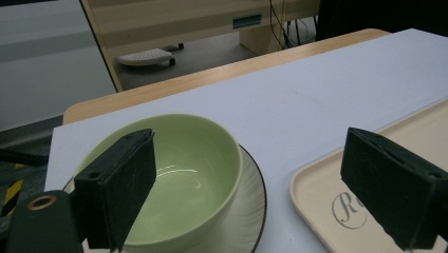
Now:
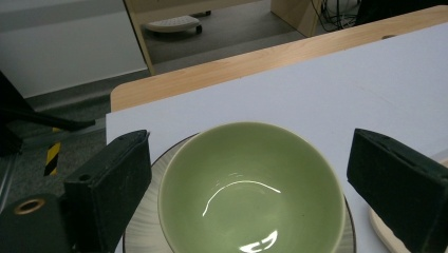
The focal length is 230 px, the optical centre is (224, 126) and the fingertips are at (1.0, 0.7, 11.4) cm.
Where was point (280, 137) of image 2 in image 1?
[202, 125]
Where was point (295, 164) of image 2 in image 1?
[214, 148]
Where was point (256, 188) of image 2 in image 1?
[185, 175]
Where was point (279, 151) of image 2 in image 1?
[200, 138]
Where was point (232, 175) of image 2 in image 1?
[165, 166]
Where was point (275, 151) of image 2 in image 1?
[197, 138]
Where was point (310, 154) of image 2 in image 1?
[224, 138]
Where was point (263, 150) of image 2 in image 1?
[188, 138]
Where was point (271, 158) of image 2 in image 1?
[195, 146]
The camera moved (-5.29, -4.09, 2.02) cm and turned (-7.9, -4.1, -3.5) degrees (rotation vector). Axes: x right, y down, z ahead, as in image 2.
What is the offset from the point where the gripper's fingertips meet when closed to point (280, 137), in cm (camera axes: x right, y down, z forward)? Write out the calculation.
Match in image 1: (202, 125)
Lens distortion: small
Corrected for the turn = (202, 125) rotated by (7.9, 4.1, 3.5) degrees = (219, 92)
Parallax in x = 219 - 280 = -61 px
Pixels from centre = 219 - 224 = -5 px
Depth = (focal length * move right - pixels from centre * move ahead) / parallax = (230 * (-5.29) - (-5) * 2.02) / (-61) = (-1216.7 - (-10.1)) / (-61) = -1206.6 / (-61) = 19.8 cm
Right of the camera = (x - centre x) * depth / focal length = (280 - 224) * 19.8 / 230 = 4.8 cm
Down from the camera = (y - centre y) * depth / focal length = (137 - 126) * 19.8 / 230 = 0.9 cm
From the fingertips = (right, down, depth) - fingertips = (4.8, 0.9, 19.8) - (1.0, 0.7, 11.4) = (3.8, 0.2, 8.4) cm
Would closing now pinch that exact spot? no
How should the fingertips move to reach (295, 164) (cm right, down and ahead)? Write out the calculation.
Match in image 1: (214, 148)
Lens distortion: small
Corrected for the turn = (214, 148) rotated by (7.9, 4.1, 3.5) degrees = (230, 116)
Parallax in x = 230 - 295 = -65 px
Pixels from centre = 230 - 224 = 6 px
Depth = (focal length * move right - pixels from centre * move ahead) / parallax = (230 * (-5.29) - 6 * 2.02) / (-65) = (-1216.7 - 12.12) / (-65) = -1228.82 / (-65) = 18.9 cm
Right of the camera = (x - centre x) * depth / focal length = (295 - 224) * 18.9 / 230 = 5.8 cm
Down from the camera = (y - centre y) * depth / focal length = (164 - 126) * 18.9 / 230 = 3.1 cm
From the fingertips = (right, down, depth) - fingertips = (5.8, 3.1, 18.9) - (1.0, 0.7, 11.4) = (4.8, 2.4, 7.5) cm
Would closing now pinch that exact spot? no
